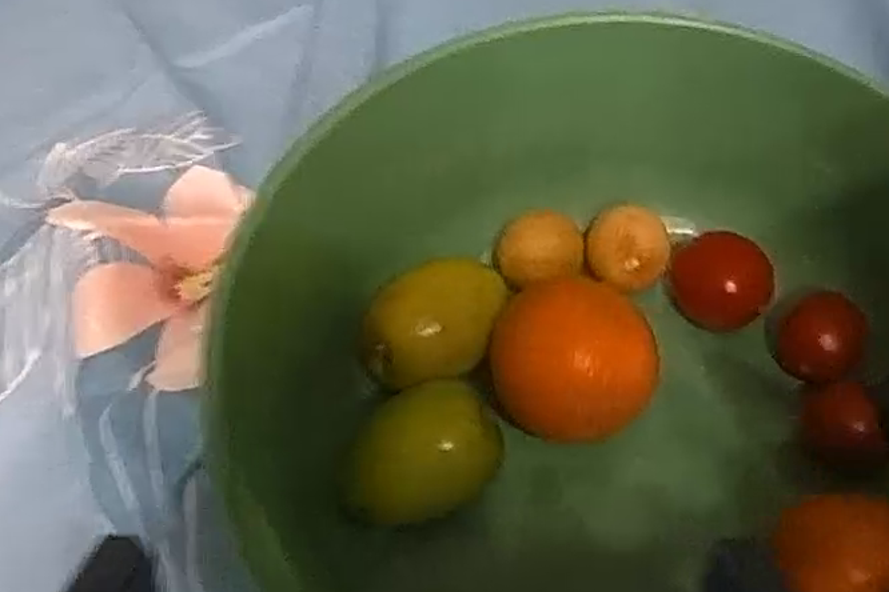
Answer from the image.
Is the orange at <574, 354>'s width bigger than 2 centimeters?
Yes.

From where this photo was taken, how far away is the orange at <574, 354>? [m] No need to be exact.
Around 0.20 meters.

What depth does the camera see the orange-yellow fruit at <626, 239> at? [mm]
Around 245 millimeters.

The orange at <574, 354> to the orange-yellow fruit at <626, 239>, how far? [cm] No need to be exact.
Around 6 centimeters.

